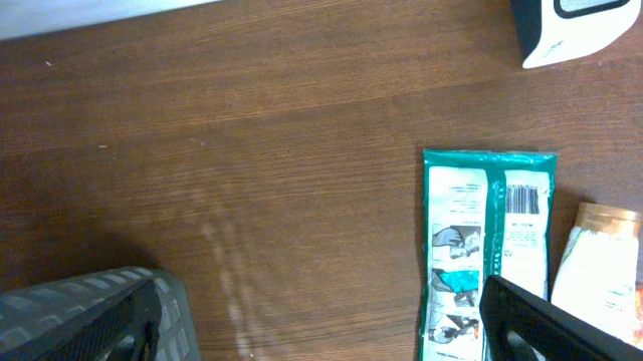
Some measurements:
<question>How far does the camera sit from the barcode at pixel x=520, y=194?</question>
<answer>about 34.5cm</answer>
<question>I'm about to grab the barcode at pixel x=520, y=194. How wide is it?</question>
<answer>about 3.4cm</answer>
